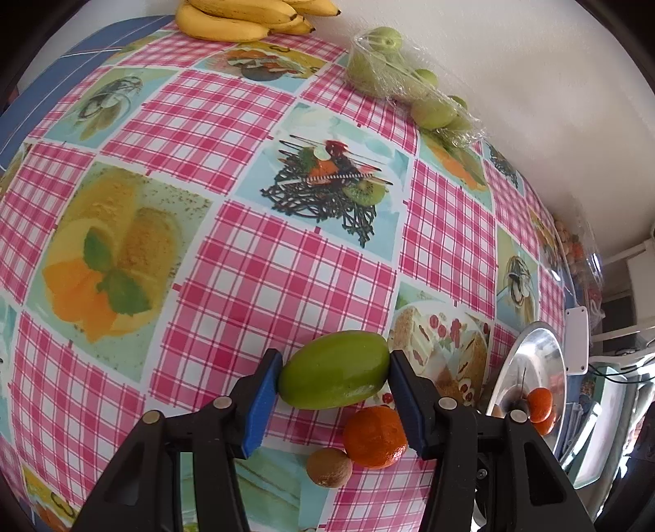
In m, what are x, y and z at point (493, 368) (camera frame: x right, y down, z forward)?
(0.155, 0.077, 0.196)

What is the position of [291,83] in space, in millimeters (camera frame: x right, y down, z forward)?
(-40, -199, 182)

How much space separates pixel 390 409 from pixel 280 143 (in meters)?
0.192

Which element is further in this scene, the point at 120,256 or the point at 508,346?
the point at 508,346

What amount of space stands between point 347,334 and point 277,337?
41 millimetres

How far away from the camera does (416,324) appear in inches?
6.72

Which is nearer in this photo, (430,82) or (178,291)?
(178,291)

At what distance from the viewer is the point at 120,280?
106 millimetres

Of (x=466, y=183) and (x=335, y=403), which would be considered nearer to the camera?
(x=335, y=403)

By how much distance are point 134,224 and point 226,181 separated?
6.7 centimetres

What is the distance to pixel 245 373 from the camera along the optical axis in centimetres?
12.4

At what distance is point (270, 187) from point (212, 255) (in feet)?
0.197

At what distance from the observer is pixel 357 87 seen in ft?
0.678

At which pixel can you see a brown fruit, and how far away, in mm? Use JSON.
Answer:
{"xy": [329, 467], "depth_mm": 108}

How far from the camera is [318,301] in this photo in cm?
14.9

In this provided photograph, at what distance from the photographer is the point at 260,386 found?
8.8cm

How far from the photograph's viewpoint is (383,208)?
0.184 meters

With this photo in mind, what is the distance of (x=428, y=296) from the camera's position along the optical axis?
0.180m
